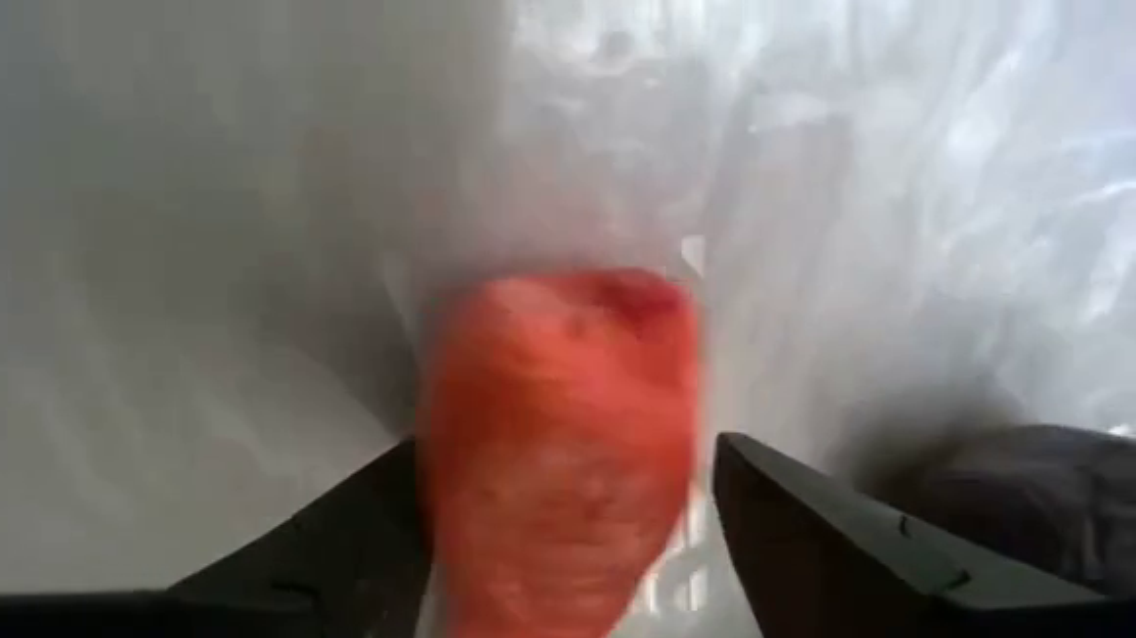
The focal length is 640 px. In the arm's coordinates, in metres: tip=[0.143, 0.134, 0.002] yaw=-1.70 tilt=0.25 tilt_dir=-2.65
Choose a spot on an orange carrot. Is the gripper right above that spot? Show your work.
Orange carrot: at (557, 488)
Where the gripper would land: (572, 462)
Offset right in the picture ≈ -0.007 m
Offset up in the picture ≈ 0.014 m (as if seen from straight overhead; perspective puts the point's pixel below the landing spot)
Picture right, in the arm's axes = (cos(yaw), sin(yaw)) = (cos(-1.70), sin(-1.70)) = (-0.129, -0.992)
Picture up, in the arm's axes = (-sin(yaw), cos(yaw)) = (0.992, -0.129)
Move = offset right · picture right + offset up · picture up = -0.007 · (-0.129, -0.992) + 0.014 · (0.992, -0.129) = (0.015, 0.005) m
New position = tip + move = (0.143, 0.134) + (0.015, 0.005) = (0.158, 0.139) m
Length of the move = √(0.015² + 0.005²) = 0.016 m
Lined up (within 0.02 m)? 0.016 < 0.02, so yes
